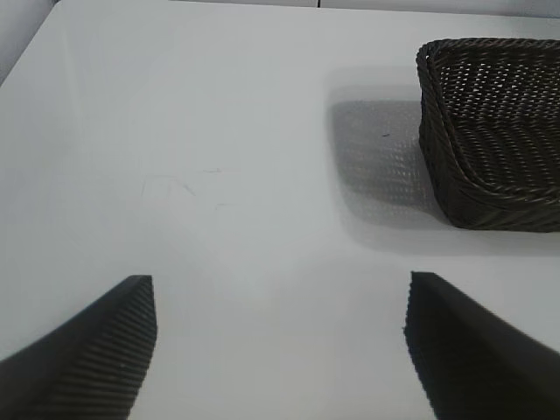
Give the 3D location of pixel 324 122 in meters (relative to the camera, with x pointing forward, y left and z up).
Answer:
(0.514, -0.044, 0.088)

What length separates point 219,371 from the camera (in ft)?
1.095

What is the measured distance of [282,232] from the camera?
0.414m

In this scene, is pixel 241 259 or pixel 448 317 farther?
pixel 241 259

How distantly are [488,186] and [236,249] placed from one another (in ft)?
0.694

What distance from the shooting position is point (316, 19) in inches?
25.35

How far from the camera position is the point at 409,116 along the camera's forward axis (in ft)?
1.730

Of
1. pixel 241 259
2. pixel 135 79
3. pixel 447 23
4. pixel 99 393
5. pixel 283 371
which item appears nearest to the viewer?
pixel 99 393

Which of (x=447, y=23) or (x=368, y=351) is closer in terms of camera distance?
(x=368, y=351)

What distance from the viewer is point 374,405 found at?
325 mm

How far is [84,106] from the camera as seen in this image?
1.657 ft

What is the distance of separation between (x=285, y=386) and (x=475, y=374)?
264 mm

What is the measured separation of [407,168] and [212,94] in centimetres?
23.9

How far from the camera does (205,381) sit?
32.9 centimetres

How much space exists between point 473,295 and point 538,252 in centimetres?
8.4

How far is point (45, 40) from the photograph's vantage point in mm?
576

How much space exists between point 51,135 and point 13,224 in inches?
4.50

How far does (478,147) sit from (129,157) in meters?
0.360

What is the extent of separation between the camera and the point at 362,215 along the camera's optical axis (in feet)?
1.417

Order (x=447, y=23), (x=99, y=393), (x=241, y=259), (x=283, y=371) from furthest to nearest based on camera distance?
(x=447, y=23)
(x=241, y=259)
(x=283, y=371)
(x=99, y=393)

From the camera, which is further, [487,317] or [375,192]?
[375,192]

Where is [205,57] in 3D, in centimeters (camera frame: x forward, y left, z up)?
(57.6, 10.2, 18.0)

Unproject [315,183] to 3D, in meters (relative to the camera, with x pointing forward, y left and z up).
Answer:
(0.455, -0.030, 0.016)
